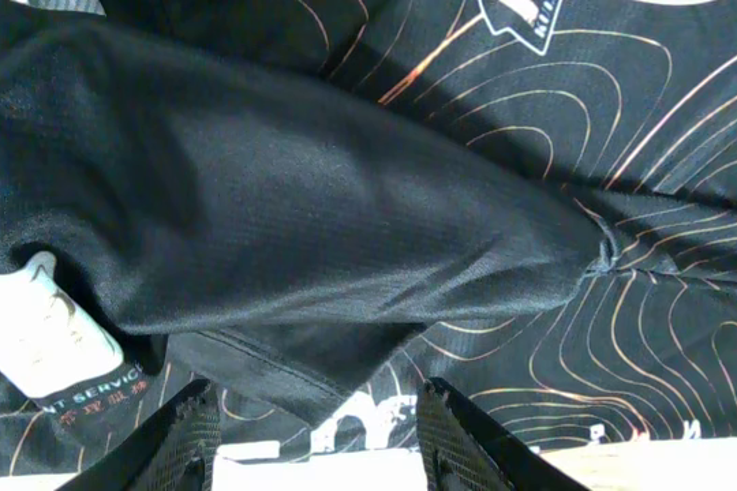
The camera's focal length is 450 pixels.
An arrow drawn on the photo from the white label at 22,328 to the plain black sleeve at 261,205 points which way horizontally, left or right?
right

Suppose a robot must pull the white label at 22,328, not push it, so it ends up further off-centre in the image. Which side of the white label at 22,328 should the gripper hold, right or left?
left

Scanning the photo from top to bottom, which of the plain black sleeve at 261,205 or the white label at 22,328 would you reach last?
the white label

